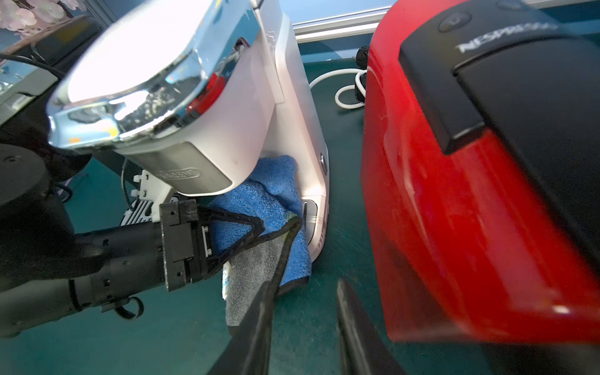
How far away is the red-and-black machine at pixel 471,163 from the hand's fingertips? Answer in cm. Digits only.
8.8
To center the cream-white coffee machine at pixel 233,107 on the gripper's axis, what sideways and vertical motion is required? Answer in cm. Digits only. Positive means left and up.
(+4.4, +6.8)
How far across, left or right, is the blue cloth at pixel 272,194 from the jaws? Answer in cm. Digits only. Count left as positive.
+3.3
find the forward offset of the cream-white coffee machine at pixel 233,107 from the fingertips along the tool axis
Answer in cm. Digits only.
8.0
